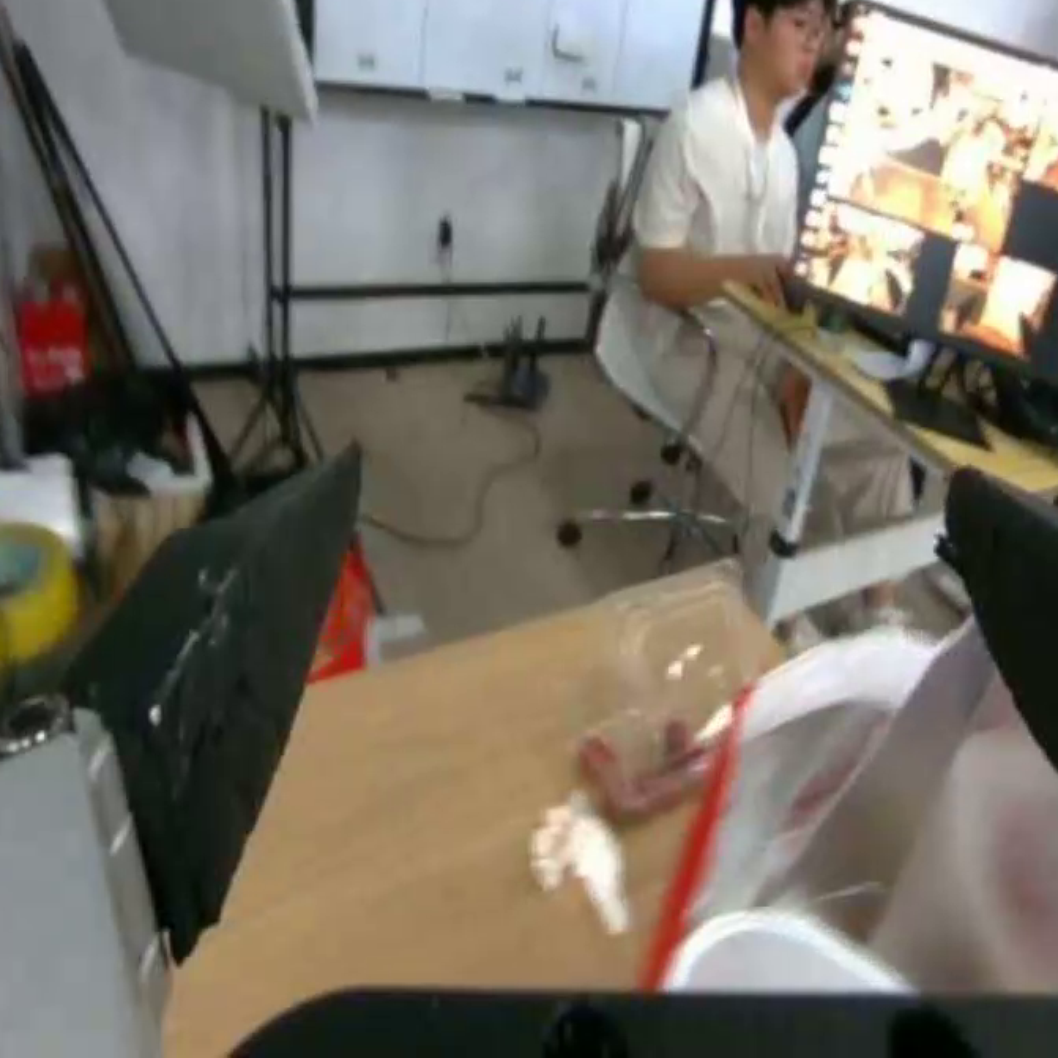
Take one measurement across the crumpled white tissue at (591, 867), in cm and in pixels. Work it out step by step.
Physical size ≈ 5.6 cm
Opposite edges: (549, 892), (621, 850)
Size in the image = √((621 - 549)² + (892 - 850)²) = 83 px
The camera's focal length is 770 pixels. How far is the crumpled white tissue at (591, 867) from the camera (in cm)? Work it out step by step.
Distance = focal length × physical size / size in the image = 770 × 5.6 / 83 = 52.0 cm
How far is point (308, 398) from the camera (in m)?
2.714
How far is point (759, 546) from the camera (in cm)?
166.7
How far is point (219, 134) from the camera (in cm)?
245.6
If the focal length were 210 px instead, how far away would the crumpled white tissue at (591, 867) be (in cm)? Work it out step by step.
Distance = focal length × physical size / size in the image = 210 × 5.6 / 83 = 14.2 cm
